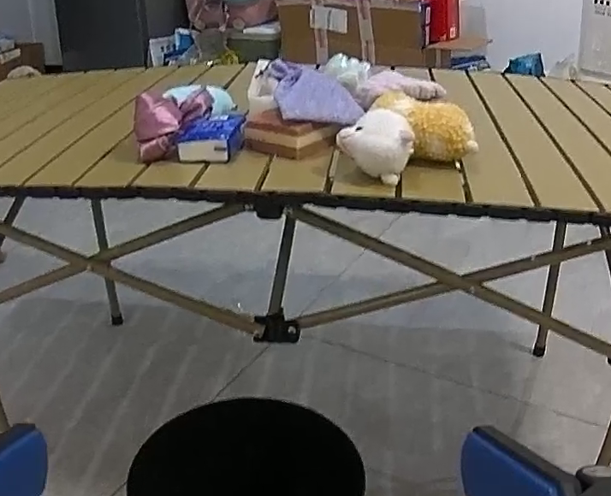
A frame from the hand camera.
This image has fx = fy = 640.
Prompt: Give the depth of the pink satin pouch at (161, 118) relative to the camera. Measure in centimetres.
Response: about 60.3 centimetres

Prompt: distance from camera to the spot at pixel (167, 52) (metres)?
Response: about 2.426 metres

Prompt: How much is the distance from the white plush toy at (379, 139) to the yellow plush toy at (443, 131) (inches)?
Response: about 2.9 inches

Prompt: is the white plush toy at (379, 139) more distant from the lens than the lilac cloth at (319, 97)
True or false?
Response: false

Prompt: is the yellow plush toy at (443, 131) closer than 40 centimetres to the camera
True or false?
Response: false

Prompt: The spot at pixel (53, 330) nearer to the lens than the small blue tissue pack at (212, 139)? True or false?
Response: false

